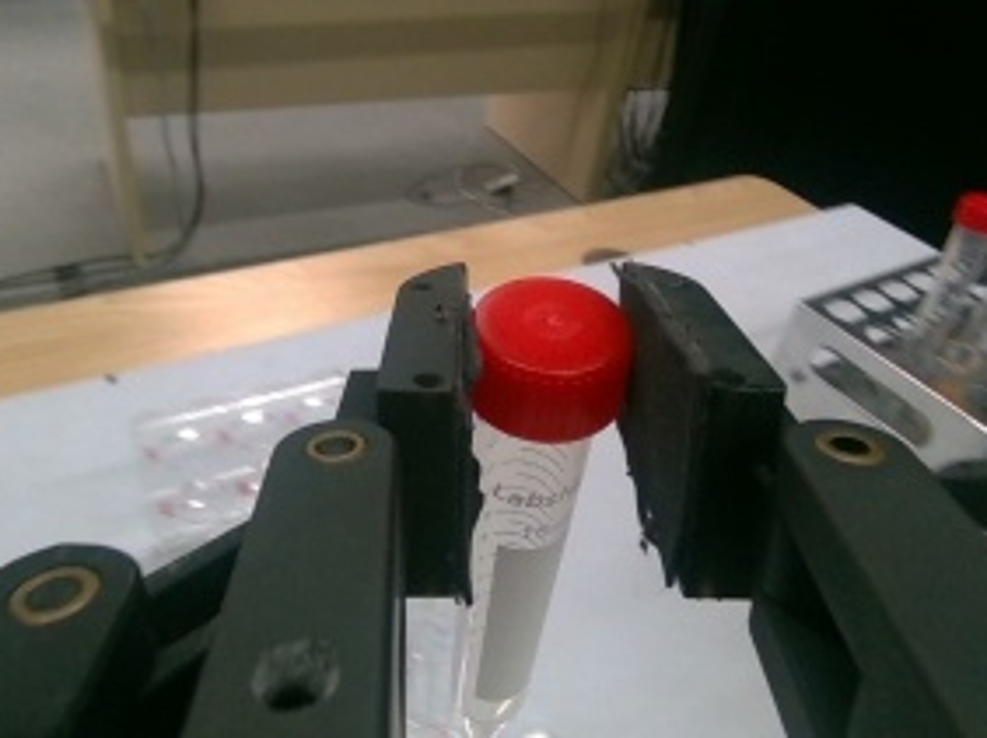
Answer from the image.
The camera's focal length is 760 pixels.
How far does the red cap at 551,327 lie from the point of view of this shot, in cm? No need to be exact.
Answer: 10 centimetres
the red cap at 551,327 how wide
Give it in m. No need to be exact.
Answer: 0.02 metres
